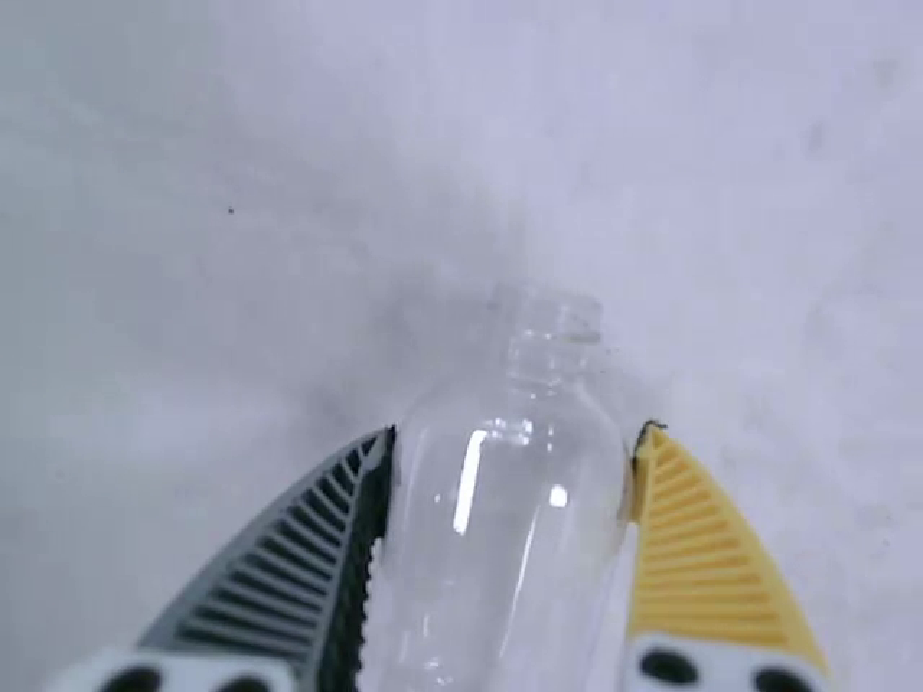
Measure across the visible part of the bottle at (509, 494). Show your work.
True size ~ 4.2 cm
Edges: (396, 480), (626, 509)
Apparent size = sqrt((626 - 396)**2 + (509 - 480)**2) = 232 px
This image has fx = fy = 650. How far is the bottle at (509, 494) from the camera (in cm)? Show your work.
Distance = focal length * true size / apparent size = 650 * 4.2 / 232 = 11.8 cm
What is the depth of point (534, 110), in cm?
12.2
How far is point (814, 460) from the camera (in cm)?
13.4
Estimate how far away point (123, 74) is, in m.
0.122
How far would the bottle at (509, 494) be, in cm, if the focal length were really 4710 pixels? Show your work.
Distance = focal length * true size / apparent size = 4710 * 4.2 / 232 = 85.3 cm
